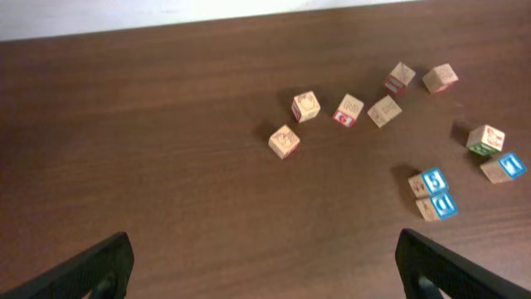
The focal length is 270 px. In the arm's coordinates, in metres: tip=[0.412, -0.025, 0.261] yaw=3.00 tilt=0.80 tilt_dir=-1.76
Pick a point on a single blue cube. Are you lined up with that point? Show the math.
Single blue cube: at (506, 166)
Where the gripper would land if lowered straight down: (254, 245)
Gap right in the picture ≈ 0.352 m
Gap up in the picture ≈ 0.106 m
Picture right, in the arm's axes = (cos(yaw), sin(yaw)) = (cos(3.00), sin(3.00)) = (-0.990, 0.141)
Picture up, in the arm's axes = (-sin(yaw), cos(yaw)) = (-0.141, -0.990)
Move = gap right × picture right + gap up × picture up = 0.352 × (-0.990, 0.141) + 0.106 × (-0.141, -0.990) = (-0.363, -0.055) m
Goal = tip + move = (0.412, -0.025) + (-0.363, -0.055) = (0.049, -0.080) m
Distance to move = √((-0.363)² + (-0.055)²) = 0.367 m
Lined up (within 0.02 m)? 0.367 ≥ 0.02, so no
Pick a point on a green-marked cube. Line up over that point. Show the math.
Green-marked cube: at (484, 139)
Where the gripper would land if lowered straight down: (254, 245)
Gap right in the picture ≈ 0.331 m
Gap up in the picture ≈ 0.146 m
Picture right, in the arm's axes = (cos(yaw), sin(yaw)) = (cos(3.00), sin(3.00)) = (-0.990, 0.141)
Picture up, in the arm's axes = (-sin(yaw), cos(yaw)) = (-0.141, -0.990)
Move = gap right × picture right + gap up × picture up = 0.331 × (-0.990, 0.141) + 0.146 × (-0.141, -0.990) = (-0.348, -0.098) m
Goal = tip + move = (0.412, -0.025) + (-0.348, -0.098) = (0.064, -0.123) m
Distance to move = √((-0.348)² + (-0.098)²) = 0.362 m
Lined up already (within 0.02 m)? 0.362 ≥ 0.02, so no
